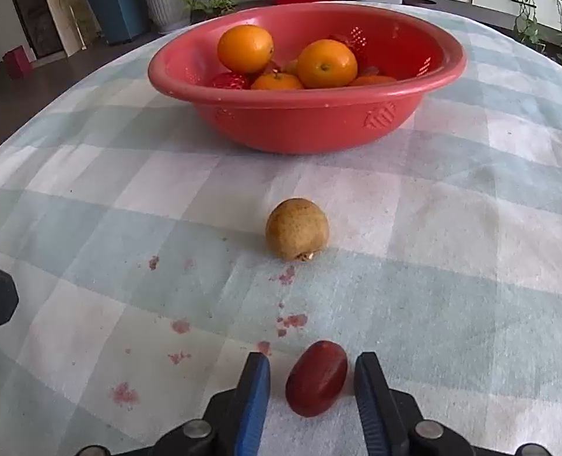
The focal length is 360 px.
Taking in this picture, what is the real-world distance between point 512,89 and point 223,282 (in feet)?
0.953

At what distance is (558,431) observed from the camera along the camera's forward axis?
0.088 m

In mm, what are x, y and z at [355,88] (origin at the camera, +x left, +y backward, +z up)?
(-30, -140, 59)

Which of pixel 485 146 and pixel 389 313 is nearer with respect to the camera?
pixel 389 313

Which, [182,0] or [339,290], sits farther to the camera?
[182,0]

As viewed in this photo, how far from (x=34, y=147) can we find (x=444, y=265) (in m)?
0.353

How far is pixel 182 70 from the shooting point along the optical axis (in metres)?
0.216

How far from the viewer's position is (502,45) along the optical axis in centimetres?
33.1

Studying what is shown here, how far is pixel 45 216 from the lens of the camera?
20.7cm

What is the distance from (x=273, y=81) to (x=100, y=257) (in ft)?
0.472

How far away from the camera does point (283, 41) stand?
272 millimetres

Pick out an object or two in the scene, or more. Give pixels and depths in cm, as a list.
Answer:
- pale green-and-white checked tablecloth [513,247]: 14.6 cm

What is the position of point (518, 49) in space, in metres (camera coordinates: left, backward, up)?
(-0.280, -0.328, 0.233)

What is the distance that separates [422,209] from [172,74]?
6.39 inches

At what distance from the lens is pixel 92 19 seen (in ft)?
7.416

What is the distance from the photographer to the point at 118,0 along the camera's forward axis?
6.053 ft

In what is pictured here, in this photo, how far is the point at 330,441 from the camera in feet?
0.347

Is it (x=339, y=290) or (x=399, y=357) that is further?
(x=339, y=290)
